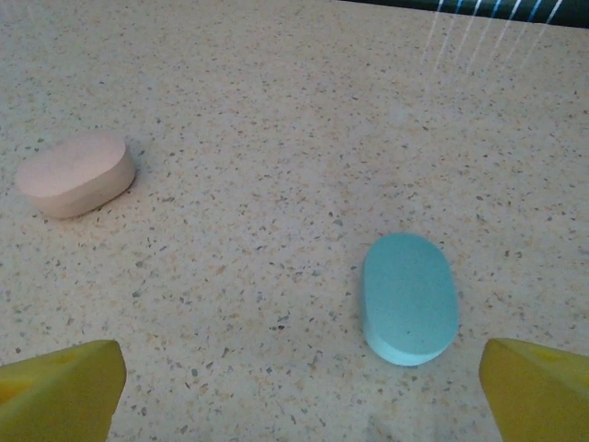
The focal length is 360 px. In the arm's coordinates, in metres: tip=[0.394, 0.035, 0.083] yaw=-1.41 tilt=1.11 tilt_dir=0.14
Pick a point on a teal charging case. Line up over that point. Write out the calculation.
Teal charging case: at (409, 296)
Spot straight below the gripper: (293, 411)
Offset right in the image ≈ 0.049 m
Offset up in the image ≈ 0.041 m
Image right, in the arm's axes = (cos(yaw), sin(yaw)) = (cos(-1.41), sin(-1.41)) = (0.160, -0.987)
Image up, in the arm's axes = (-sin(yaw), cos(yaw)) = (0.987, 0.160)
Move = offset right × image right + offset up × image up = 0.049 × (0.160, -0.987) + 0.041 × (0.987, 0.160) = (0.048, -0.042) m
Target = tip + move = (0.394, 0.035) + (0.048, -0.042) = (0.442, -0.007) m
Distance to move = √(0.048² + (-0.042)²) = 0.064 m
Already lined up (within 0.02 m)? 0.064 ≥ 0.02, so no
